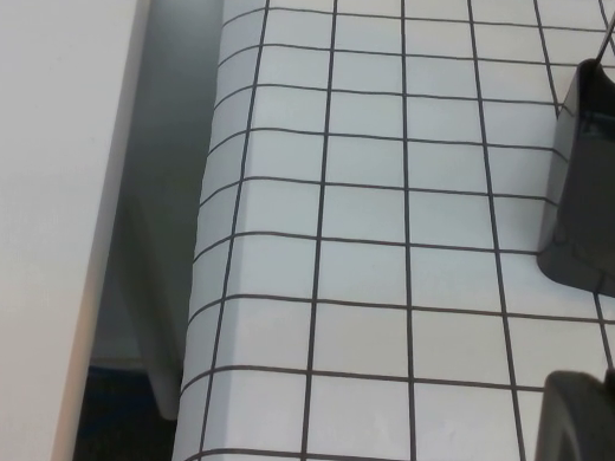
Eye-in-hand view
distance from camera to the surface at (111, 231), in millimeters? 471 millimeters
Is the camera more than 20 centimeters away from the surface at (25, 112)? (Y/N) Y
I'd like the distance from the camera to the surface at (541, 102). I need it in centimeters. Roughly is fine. 50 centimeters
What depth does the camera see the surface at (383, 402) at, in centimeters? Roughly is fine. 36 centimeters
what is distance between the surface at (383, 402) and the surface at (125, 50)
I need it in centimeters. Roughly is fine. 34 centimeters
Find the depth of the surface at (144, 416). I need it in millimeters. 1300 millimeters
